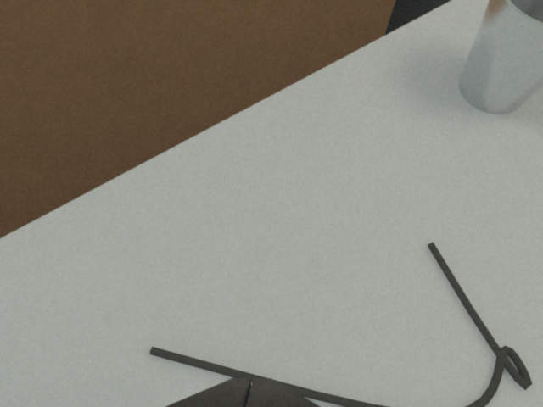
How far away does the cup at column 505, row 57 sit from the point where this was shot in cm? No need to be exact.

31 centimeters.

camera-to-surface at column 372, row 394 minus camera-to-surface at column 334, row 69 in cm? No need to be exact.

-12 centimeters.

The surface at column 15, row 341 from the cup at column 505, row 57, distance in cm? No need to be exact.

39 centimeters.

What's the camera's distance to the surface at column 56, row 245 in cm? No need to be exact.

30 centimeters.

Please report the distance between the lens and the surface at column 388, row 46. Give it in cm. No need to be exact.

40 centimeters.

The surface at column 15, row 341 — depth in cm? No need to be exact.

27 centimeters.

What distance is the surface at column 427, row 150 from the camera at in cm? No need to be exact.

34 centimeters.

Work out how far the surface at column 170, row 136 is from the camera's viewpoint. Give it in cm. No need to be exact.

83 centimeters.

